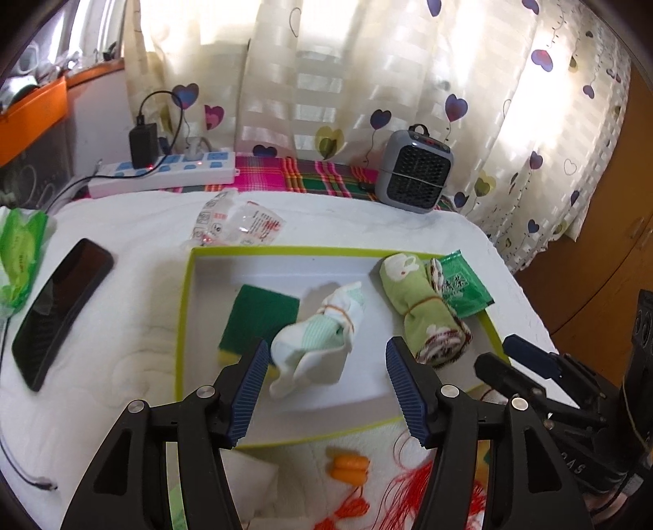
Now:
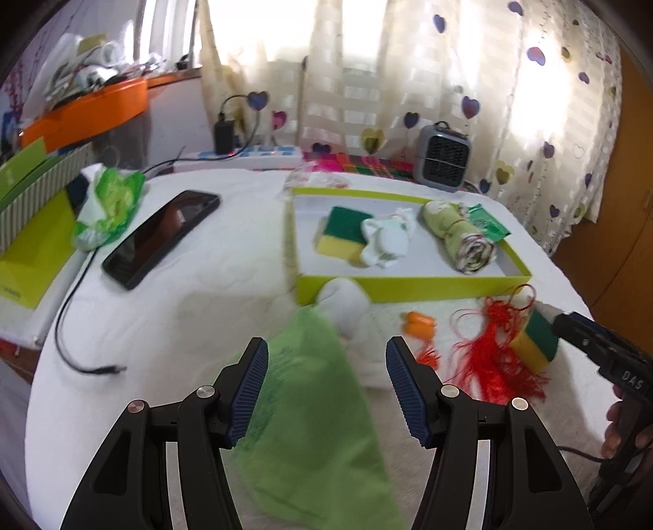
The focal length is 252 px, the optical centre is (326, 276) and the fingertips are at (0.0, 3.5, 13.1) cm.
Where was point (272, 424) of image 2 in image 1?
out of view
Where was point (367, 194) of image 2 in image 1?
[302, 250]
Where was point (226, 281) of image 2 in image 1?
[117, 400]
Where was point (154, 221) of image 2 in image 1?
[52, 286]
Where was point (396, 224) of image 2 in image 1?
[331, 327]
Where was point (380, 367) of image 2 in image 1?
[296, 523]
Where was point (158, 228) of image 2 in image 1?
[53, 301]
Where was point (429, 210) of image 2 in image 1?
[389, 272]
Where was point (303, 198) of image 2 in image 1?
[207, 263]
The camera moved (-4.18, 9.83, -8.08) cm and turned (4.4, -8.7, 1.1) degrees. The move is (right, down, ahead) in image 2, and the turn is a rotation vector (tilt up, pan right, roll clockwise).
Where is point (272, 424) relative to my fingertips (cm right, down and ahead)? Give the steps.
In image 1: out of view, so can't triangulate
Depth ≈ 12.4 cm
Right of the camera ≈ -3.1 cm
Down from the camera ≈ 8.5 cm
Offset = (right, down, depth) - fingertips = (-3.1, 8.5, 12.4) - (0.0, 3.5, 13.1) = (-3.1, 5.0, -0.7) cm
Would closing now pinch that exact spot? no
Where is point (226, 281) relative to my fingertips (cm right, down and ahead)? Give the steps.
In image 1: (117, 400)
Lens distortion: too large to triangulate
Depth ≈ 21.4 cm
Right of the camera ≈ -9.0 cm
Down from the camera ≈ 0.4 cm
Offset = (right, down, depth) - fingertips = (-9.0, 0.4, 21.4) - (0.0, 3.5, 13.1) = (-9.0, -3.1, 8.3) cm
Would closing now pinch that exact spot? no
